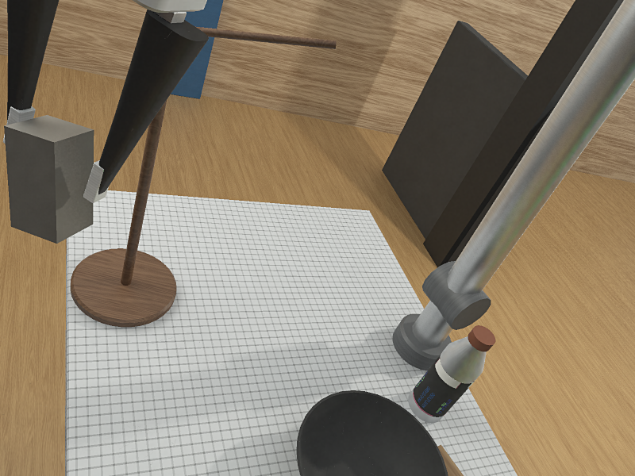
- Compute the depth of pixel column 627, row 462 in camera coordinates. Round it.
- about 78 in
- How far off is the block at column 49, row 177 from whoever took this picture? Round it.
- about 13 in
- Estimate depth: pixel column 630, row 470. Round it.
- about 77 in
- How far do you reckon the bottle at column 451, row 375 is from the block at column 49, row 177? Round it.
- about 21 in
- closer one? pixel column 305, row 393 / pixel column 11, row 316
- pixel column 305, row 393
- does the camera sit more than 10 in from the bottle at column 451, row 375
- yep
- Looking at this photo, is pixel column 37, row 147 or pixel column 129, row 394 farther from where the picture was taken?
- pixel column 129, row 394
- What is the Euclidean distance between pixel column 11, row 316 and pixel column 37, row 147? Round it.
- about 58 in
